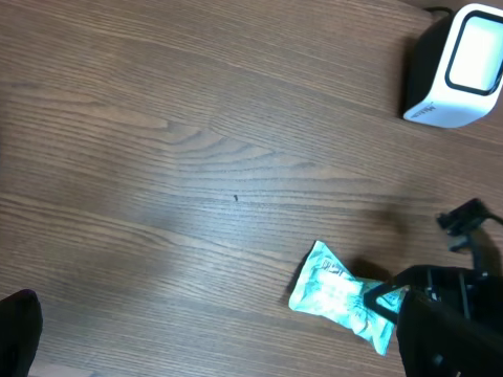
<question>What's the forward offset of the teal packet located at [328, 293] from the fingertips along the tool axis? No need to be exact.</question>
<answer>Approximately 23 centimeters</answer>
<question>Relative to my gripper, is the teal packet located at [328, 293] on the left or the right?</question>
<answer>Right</answer>
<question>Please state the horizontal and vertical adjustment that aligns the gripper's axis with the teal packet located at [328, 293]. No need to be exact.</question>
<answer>Right by 13 centimeters, down by 21 centimeters</answer>
